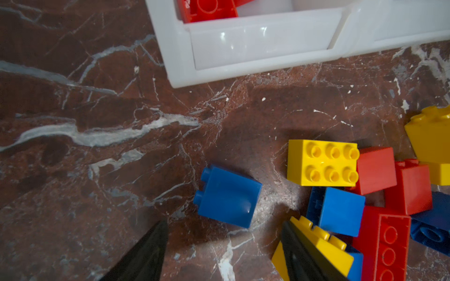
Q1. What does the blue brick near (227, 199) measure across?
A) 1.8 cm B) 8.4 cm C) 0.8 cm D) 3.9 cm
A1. D

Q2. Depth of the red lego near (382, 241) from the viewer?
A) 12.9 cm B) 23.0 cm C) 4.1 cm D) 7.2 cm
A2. A

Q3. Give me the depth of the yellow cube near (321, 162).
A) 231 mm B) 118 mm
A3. B

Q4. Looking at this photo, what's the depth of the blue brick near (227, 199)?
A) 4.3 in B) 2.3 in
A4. A

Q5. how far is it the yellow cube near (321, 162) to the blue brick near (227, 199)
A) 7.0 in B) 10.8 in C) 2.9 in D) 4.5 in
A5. C

